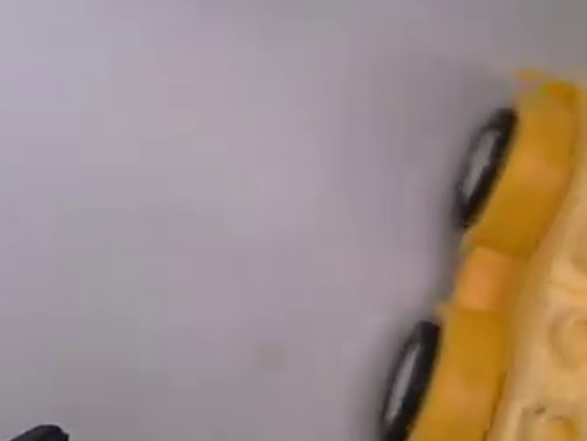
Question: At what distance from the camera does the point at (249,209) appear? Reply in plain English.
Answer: The distance from the camera to the point at (249,209) is 0.156 meters.

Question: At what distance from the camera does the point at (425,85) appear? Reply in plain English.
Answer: The distance from the camera to the point at (425,85) is 0.163 meters.

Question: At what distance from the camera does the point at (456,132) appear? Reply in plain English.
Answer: The distance from the camera to the point at (456,132) is 0.161 meters.

